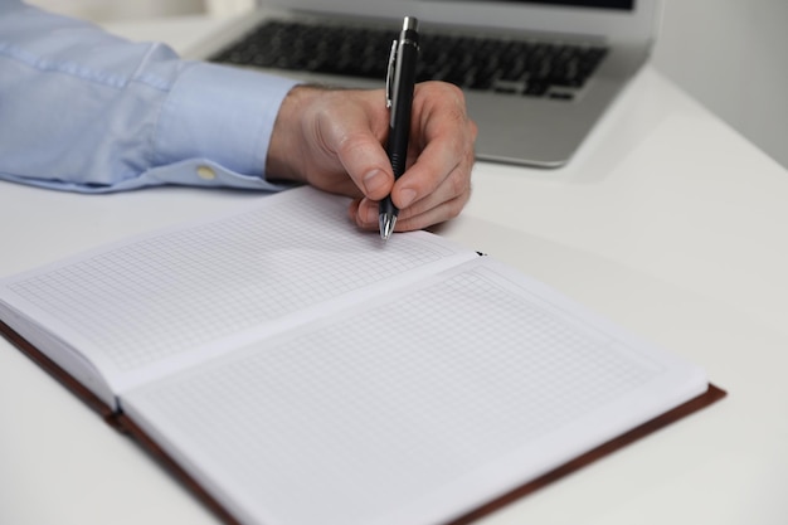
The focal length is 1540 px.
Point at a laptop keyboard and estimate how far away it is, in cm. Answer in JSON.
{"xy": [434, 58], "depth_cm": 112.0}
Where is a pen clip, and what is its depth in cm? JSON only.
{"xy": [390, 74], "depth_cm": 87.3}
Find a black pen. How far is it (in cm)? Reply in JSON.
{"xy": [398, 112], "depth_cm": 86.2}
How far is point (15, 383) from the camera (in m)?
0.752
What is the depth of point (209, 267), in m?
0.807
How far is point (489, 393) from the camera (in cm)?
70.6
